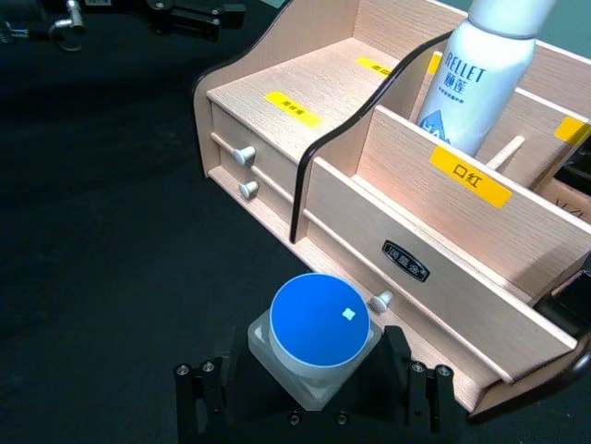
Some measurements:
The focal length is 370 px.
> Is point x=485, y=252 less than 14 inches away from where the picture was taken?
yes
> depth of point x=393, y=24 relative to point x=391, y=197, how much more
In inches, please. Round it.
2 inches
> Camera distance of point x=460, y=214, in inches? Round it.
9 inches
